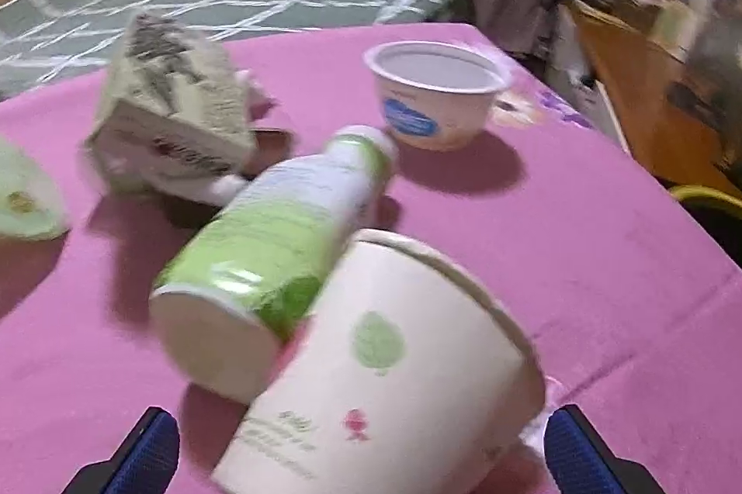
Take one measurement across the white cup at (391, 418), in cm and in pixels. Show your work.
Real size ≈ 6.3 cm
Edge pixels: (292, 340), (476, 484)
Apparent size = √((476 − 292)² + (484 − 340)²) = 234 px
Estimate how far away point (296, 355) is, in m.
0.125
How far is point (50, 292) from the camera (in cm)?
20.6
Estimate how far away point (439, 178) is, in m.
0.280
